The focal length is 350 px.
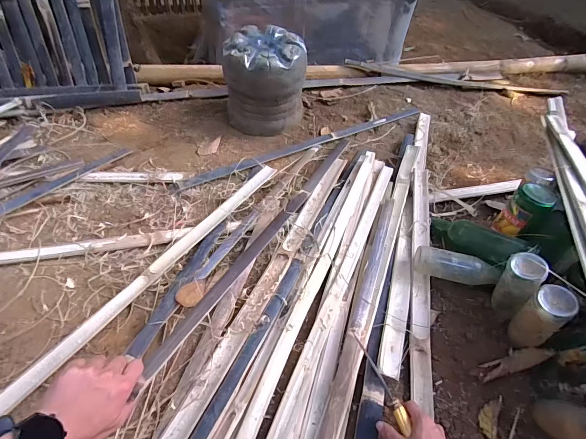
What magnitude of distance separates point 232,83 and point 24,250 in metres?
0.67

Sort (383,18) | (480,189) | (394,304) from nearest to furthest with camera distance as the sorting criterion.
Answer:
(394,304) → (480,189) → (383,18)

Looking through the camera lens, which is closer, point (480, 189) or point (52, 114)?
point (480, 189)

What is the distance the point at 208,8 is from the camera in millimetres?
1308

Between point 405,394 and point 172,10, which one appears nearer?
point 405,394

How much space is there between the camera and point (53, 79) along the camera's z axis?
3.715 feet

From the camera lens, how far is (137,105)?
1.15 metres

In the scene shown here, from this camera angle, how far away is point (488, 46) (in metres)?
1.87

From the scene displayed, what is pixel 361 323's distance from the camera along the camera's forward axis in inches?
26.34

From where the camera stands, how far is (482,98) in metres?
1.31

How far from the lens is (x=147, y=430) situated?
0.57 meters

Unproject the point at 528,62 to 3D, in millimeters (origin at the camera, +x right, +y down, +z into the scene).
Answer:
(992, -664, 1455)

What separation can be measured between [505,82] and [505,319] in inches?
43.67

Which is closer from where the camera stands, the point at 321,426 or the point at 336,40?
the point at 321,426

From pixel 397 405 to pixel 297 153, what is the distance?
27.98 inches

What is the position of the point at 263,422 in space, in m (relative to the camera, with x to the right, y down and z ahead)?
(-0.049, 0.343, 0.583)

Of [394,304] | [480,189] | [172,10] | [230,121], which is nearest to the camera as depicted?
[394,304]

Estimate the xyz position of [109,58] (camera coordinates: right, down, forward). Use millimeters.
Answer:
(-590, -521, 1113)

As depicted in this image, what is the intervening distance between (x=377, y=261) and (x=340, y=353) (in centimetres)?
21.9

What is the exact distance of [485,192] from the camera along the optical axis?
937mm

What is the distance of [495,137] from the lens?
119.2 centimetres

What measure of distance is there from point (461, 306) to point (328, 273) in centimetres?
28.0

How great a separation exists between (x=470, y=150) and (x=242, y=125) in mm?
747
